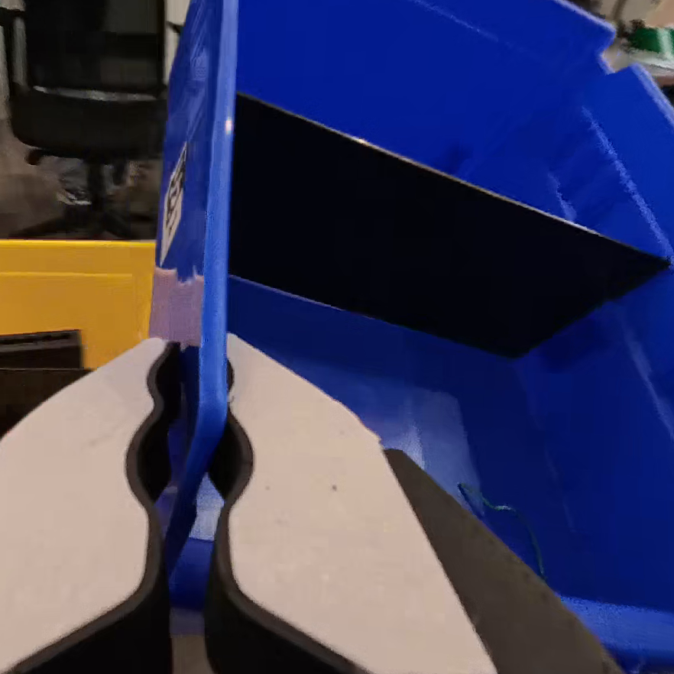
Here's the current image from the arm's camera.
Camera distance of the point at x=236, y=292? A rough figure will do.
I'd estimate 25 cm.

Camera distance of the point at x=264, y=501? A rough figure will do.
I'd estimate 8 cm.

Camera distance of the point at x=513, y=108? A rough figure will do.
I'd estimate 37 cm.

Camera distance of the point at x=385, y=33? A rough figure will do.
I'd estimate 33 cm.

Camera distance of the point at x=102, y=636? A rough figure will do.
I'd estimate 6 cm.

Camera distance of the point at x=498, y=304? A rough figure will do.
I'd estimate 29 cm.

